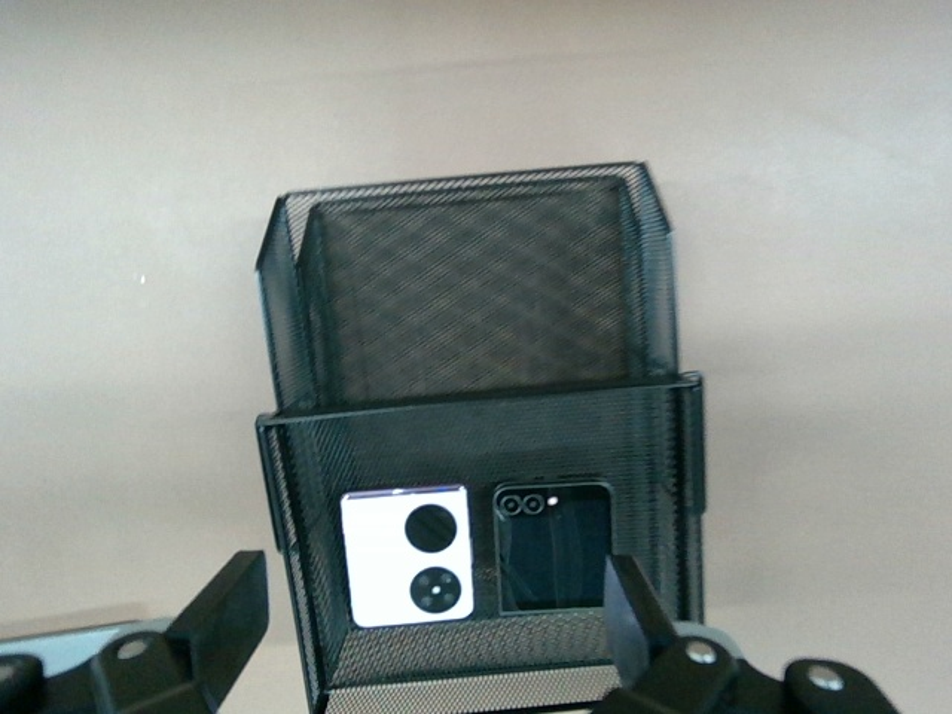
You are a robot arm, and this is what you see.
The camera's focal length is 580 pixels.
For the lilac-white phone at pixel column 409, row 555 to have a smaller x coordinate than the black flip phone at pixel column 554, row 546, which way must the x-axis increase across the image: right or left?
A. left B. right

B

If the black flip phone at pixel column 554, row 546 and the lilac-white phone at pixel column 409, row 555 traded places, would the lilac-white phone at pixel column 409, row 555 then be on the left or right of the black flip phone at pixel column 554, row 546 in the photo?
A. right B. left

A

